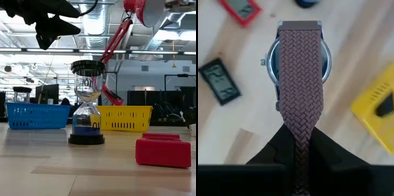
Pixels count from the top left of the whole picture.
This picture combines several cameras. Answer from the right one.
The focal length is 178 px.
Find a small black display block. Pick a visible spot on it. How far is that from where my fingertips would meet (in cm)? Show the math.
Where the fingertips would meet: at (298, 129), depth ≈ 10.9 cm
Small black display block: at (219, 81), depth ≈ 24.5 cm
Forward = object depth − fingertip depth = 24.5 − 10.9 = 13.6 cm
Right of the fingertips ≈ -9.5 cm
Down from the fingertips ≈ -4.3 cm
Total distance = √(forward² + right² + down²) = √(13.6² + (-9.5)² + (-4.3)²) = 17.1 cm
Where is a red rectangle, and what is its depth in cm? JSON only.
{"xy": [240, 9], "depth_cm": 23.4}
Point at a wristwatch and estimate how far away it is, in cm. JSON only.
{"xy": [300, 57], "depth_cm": 9.2}
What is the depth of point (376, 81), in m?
0.319
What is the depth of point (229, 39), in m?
0.249
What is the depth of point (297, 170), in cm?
8.1
